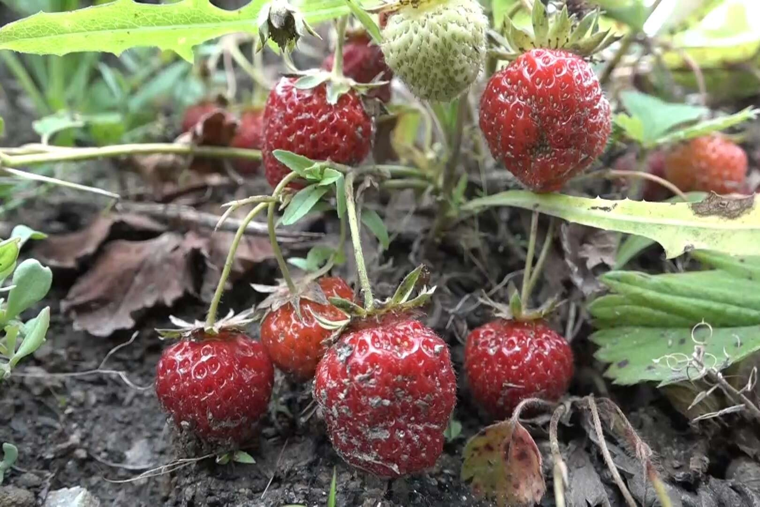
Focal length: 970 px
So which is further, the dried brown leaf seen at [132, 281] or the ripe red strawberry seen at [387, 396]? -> the dried brown leaf
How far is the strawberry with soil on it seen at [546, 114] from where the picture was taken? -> 19 centimetres
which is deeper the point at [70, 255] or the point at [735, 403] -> the point at [70, 255]
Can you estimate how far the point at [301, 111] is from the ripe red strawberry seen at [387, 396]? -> 7 centimetres
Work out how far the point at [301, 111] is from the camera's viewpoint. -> 20 centimetres
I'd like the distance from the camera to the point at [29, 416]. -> 21 centimetres
